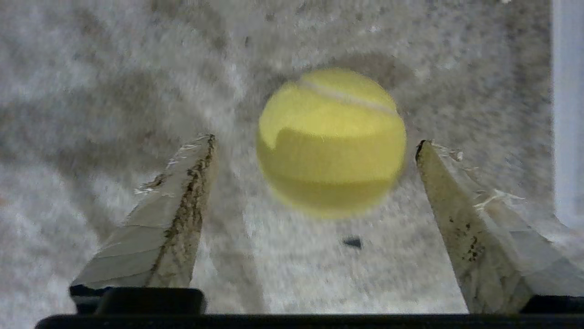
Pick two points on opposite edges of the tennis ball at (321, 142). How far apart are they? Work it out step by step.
Physical size ~ 6.2 cm
Edges: (257, 142), (405, 142)
Size in the image = 405 - 257 = 148 px
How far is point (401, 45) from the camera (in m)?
0.144
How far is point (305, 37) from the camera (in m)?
0.141
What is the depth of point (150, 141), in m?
0.172
